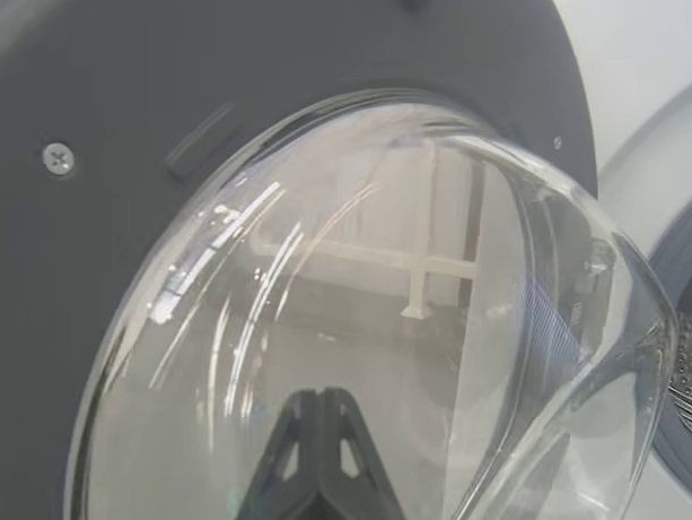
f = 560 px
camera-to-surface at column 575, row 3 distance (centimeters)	37.2
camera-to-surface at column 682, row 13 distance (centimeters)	35.2
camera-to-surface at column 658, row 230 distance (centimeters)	39.2
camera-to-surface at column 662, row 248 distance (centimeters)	39.3
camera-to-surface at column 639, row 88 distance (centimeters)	37.3
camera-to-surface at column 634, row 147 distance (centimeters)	38.5
